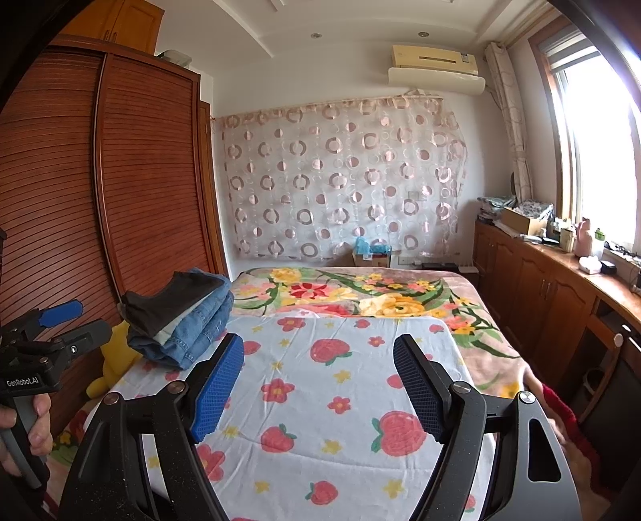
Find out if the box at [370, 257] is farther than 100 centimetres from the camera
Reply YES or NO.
YES
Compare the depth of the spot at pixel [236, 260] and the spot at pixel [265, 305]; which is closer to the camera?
the spot at pixel [265, 305]
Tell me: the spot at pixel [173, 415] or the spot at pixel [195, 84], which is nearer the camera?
the spot at pixel [173, 415]
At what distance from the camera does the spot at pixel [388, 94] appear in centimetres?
170 centimetres
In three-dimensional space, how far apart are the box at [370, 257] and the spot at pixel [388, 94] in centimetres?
147 centimetres
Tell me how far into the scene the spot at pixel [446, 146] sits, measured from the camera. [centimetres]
175 centimetres
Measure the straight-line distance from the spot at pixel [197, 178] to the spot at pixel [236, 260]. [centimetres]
133 centimetres
